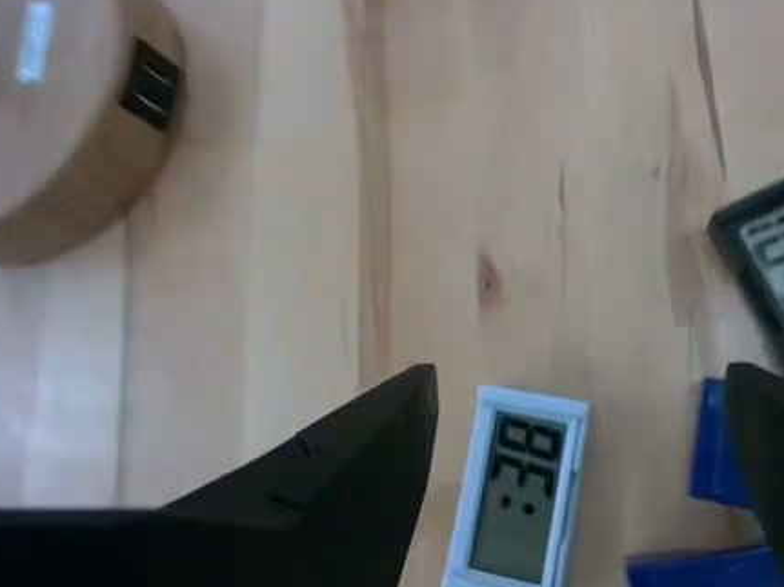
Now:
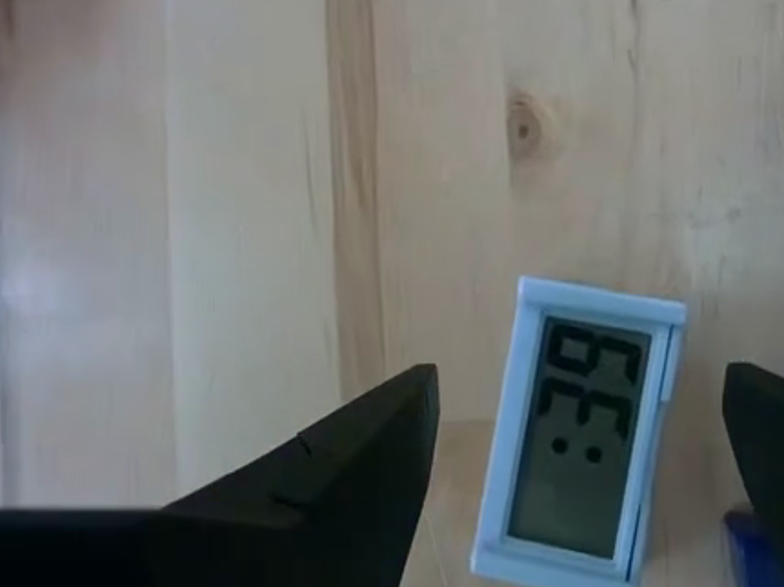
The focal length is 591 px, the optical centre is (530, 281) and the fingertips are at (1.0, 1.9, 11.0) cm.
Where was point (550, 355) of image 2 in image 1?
[499, 438]
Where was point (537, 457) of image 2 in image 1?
[490, 510]
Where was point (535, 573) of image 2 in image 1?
out of view
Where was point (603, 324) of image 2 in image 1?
[534, 416]
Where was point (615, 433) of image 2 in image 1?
[543, 493]
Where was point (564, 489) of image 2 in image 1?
[508, 533]
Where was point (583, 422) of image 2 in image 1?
[522, 485]
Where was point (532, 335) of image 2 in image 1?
[487, 424]
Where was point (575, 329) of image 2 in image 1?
[517, 420]
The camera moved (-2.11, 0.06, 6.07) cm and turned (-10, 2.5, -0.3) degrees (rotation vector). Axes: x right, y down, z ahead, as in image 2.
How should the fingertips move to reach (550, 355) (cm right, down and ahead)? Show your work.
In image 1: (499, 438)
Lens distortion: small
With the camera's turn undone = (499, 438) rotated by (10, -2.5, 0.3) degrees = (474, 332)
Disparity in x = 474 - 550 = -76 px
Pixels from centre = 474 - 530 = -56 px
Depth = (focal length × move right - pixels from centre × move ahead) / disparity = (591 × (-2.11) - (-56) × 6.07) / (-76) = (-1247.01 - (-339.92)) / (-76) = -907.09 / (-76) = 11.9 cm
Right of the camera = (x - centre x) × depth / focal length = (550 - 530) × 11.9 / 591 = 0.4 cm
Down from the camera = (y - centre y) × depth / focal length = (355 - 281) × 11.9 / 591 = 1.5 cm
From the fingertips = (right, down, depth) - fingertips = (0.4, 1.5, 11.9) - (1.0, 1.9, 11.0) = (-0.6, -0.4, 0.9) cm
If I closed now, would that point be between the fingertips? maybe
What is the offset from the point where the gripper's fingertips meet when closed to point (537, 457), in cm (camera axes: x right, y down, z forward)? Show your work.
In image 1: (490, 510)
Lens distortion: small
With the camera's turn undone = (490, 510) rotated by (10, -2.5, 0.3) degrees = (466, 398)
Disparity in x = 466 - 537 = -71 px
Pixels from centre = 466 - 530 = -64 px
Depth = (focal length × move right - pixels from centre × move ahead) / disparity = (591 × (-2.11) - (-64) × 6.07) / (-71) = (-1247.01 - (-388.48)) / (-71) = -858.53 / (-71) = 12.1 cm
Right of the camera = (x - centre x) × depth / focal length = (537 - 530) × 12.1 / 591 = 0.1 cm
Down from the camera = (y - centre y) × depth / focal length = (457 - 281) × 12.1 / 591 = 3.6 cm
From the fingertips = (right, down, depth) - fingertips = (0.1, 3.6, 12.1) - (1.0, 1.9, 11.0) = (-0.9, 1.7, 1.1) cm
If I closed now, would that point be between the fingertips? no
